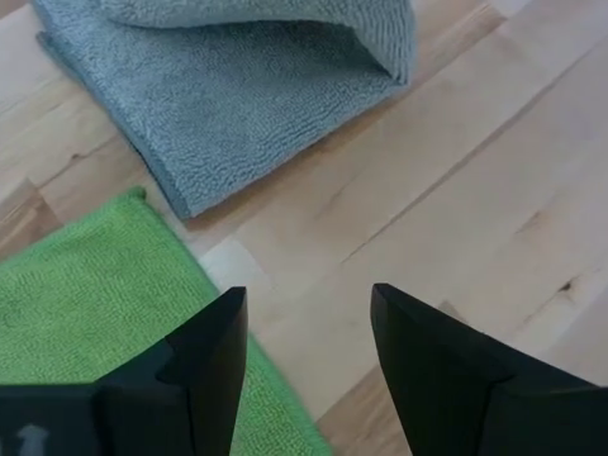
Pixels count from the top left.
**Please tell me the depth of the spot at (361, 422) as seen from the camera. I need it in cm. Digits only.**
17.5

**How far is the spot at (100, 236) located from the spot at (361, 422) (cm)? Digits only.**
14.1

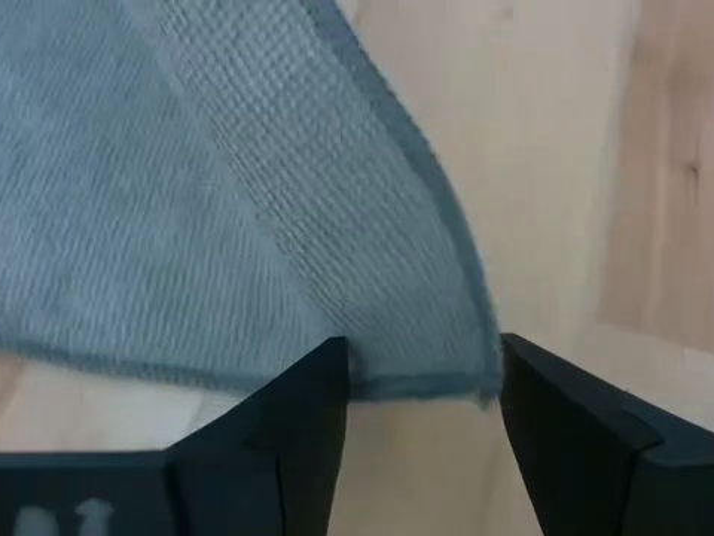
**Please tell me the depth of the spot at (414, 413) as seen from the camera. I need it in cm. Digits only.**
12.1

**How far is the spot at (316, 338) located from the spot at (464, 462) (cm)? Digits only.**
4.8

